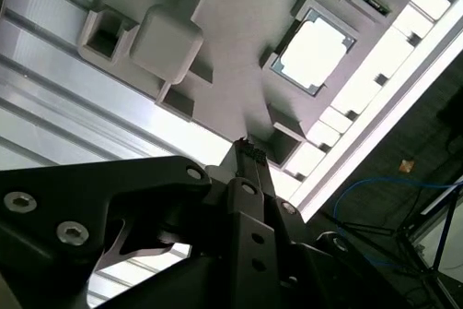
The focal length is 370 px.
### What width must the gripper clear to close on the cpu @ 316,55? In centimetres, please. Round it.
4 centimetres.

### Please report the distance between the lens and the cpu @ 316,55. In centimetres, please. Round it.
29 centimetres.

